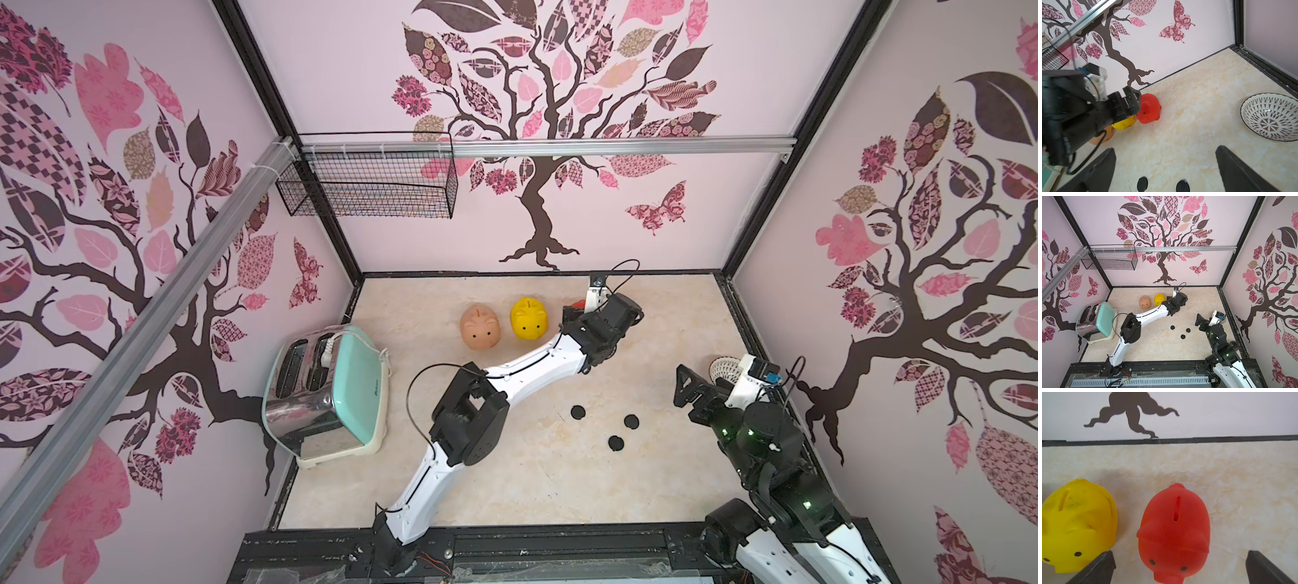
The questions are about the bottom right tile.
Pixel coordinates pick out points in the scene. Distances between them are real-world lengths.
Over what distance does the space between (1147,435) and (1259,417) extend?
31.7cm

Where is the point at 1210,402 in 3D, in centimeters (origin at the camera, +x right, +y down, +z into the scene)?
(10.4, -20.2, 34.7)

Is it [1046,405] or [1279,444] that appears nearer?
[1046,405]

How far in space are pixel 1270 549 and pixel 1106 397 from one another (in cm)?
45.3

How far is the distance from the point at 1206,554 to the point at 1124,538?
157 millimetres

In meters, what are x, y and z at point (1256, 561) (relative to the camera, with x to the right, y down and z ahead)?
(0.051, 0.040, 0.084)

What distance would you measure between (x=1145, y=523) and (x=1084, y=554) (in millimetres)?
85

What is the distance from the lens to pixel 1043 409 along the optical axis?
36.0 centimetres

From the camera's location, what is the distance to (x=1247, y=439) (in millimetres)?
397

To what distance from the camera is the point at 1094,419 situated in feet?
1.25

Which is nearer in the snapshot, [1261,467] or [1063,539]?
[1063,539]

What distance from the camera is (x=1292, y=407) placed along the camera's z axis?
34.9 cm

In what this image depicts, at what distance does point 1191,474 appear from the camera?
1.091ft

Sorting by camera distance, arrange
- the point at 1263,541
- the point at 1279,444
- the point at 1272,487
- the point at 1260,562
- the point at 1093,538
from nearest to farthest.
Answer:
the point at 1260,562
the point at 1093,538
the point at 1263,541
the point at 1272,487
the point at 1279,444

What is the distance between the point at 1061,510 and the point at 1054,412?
1.010ft

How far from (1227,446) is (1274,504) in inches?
6.81

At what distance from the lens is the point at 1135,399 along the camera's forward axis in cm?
34.3

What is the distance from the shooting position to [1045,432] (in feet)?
1.32

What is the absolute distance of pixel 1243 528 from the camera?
26.9 centimetres

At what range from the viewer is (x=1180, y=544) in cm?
16.3

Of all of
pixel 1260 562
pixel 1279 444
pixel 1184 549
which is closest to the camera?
pixel 1260 562

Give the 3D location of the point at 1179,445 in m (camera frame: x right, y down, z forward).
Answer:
(0.025, -0.107, 0.380)
